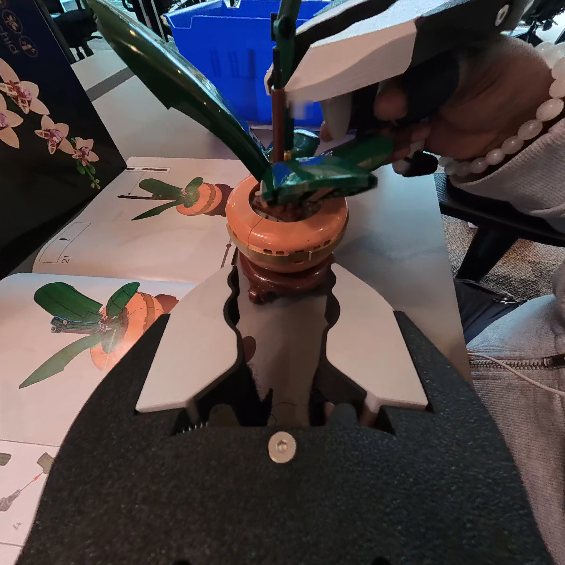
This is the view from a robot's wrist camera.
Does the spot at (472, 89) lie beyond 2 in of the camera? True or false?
True
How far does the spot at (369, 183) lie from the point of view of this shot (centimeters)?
Around 11.3 cm
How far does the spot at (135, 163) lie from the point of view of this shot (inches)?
Around 12.2 in
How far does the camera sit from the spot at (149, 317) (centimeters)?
Around 17.2 cm
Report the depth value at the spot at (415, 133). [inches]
Around 6.2 in
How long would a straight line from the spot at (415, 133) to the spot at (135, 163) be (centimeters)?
Around 32.4 cm
